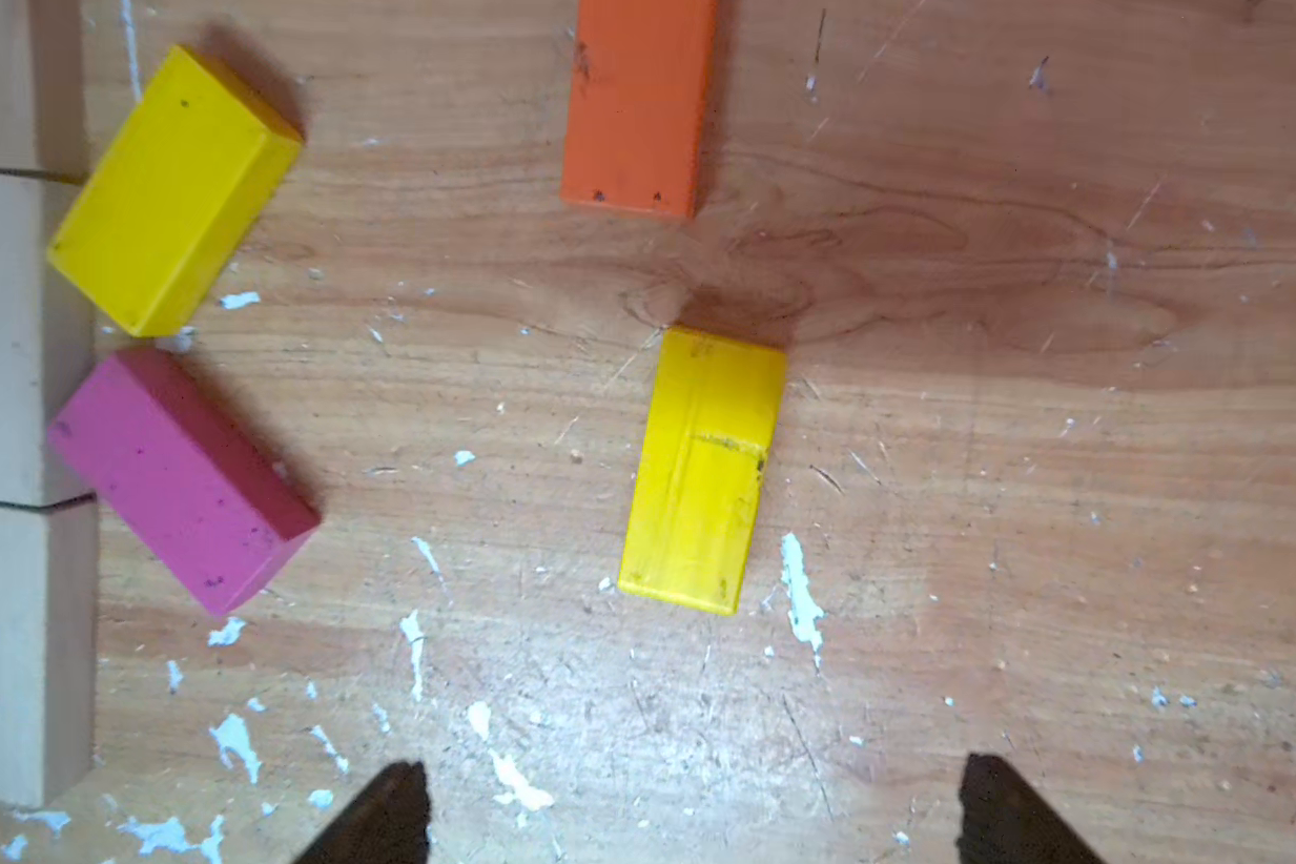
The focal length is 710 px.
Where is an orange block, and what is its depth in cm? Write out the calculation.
Pixel: (642, 54)
Opposite edges: (575, 49), (713, 63)
Span in pixels = √((713 - 575)² + (63 - 49)²) = 139 px
True span ≈ 3.0 cm
Distance from the camera = focal length · true span / span in pixels = 710 · 3.0 / 139 = 15.3 cm
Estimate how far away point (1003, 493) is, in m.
0.173
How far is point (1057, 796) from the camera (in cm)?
18.1
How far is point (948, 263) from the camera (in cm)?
16.8
